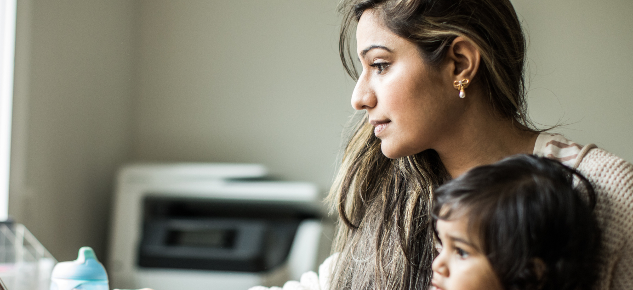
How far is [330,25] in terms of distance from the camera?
8.21 ft

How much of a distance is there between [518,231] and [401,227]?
1.27ft

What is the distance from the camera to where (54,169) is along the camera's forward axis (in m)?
2.07

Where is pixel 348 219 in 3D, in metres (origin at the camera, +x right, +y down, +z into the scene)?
(0.05, 0.13, 1.17)

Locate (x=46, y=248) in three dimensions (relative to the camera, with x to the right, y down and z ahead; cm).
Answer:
(-82, 31, 205)

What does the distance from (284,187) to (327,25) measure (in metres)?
0.67

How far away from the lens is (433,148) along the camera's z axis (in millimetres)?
1069

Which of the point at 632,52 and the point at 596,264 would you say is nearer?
the point at 596,264

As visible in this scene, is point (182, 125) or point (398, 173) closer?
point (398, 173)

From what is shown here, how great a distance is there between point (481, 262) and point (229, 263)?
1.40 meters

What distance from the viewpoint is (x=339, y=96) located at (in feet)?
8.18

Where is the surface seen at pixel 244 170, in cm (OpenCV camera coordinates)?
(-23, 8, 221)

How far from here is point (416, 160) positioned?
3.58 feet

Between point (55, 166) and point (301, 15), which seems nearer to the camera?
point (55, 166)

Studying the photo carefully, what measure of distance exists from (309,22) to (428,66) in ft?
5.24

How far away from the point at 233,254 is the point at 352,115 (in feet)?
3.10

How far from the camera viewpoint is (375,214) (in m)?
1.14

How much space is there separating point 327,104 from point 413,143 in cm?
153

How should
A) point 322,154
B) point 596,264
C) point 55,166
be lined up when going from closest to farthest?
point 596,264, point 55,166, point 322,154

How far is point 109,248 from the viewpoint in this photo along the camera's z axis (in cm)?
230

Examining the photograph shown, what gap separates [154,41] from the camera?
261 cm

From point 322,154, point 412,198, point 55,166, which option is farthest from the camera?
point 322,154

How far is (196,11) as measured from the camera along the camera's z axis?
2.60 metres
